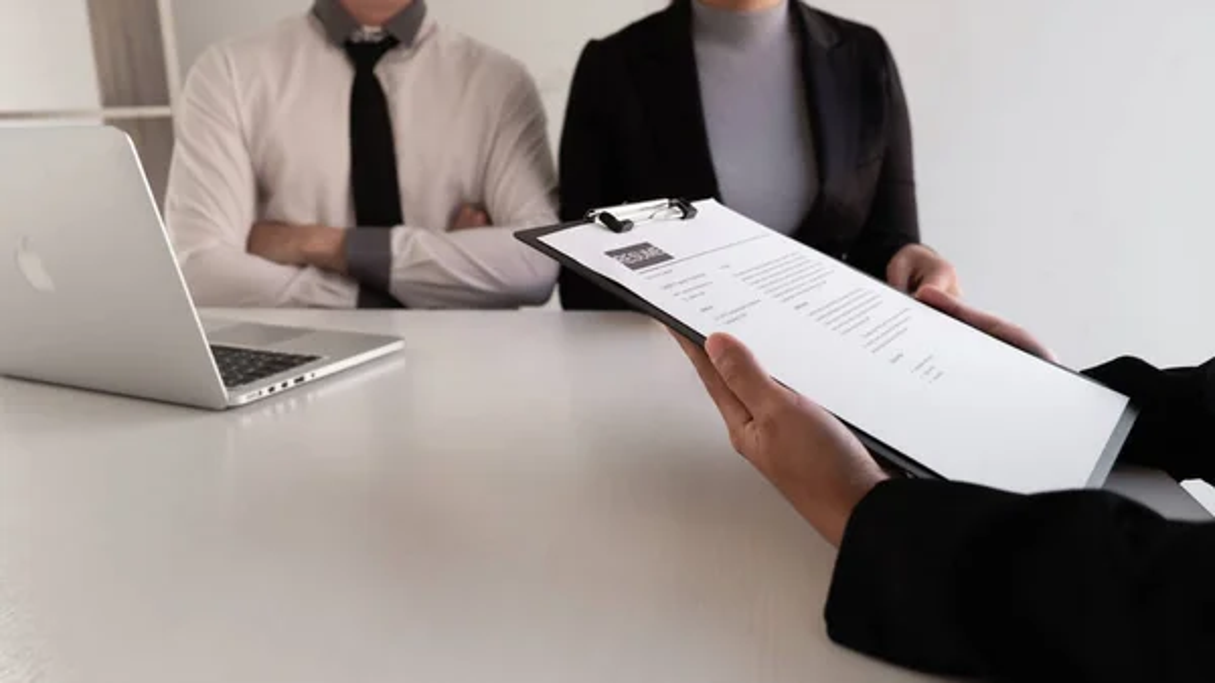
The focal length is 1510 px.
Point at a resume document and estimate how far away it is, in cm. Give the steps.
Position in the image: (865, 351)
Endpoints: (541, 234), (1112, 461)
Span in the image = sqrt((1112 - 541)^2 + (461 - 234)^2) = 614 px
True span ≈ 30.5 cm
Depth = focal length * true span / span in the image = 1510 * 30.5 / 614 = 75.0 cm
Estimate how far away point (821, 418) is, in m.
0.683
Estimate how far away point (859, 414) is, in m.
0.692
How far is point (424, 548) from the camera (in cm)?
68.7
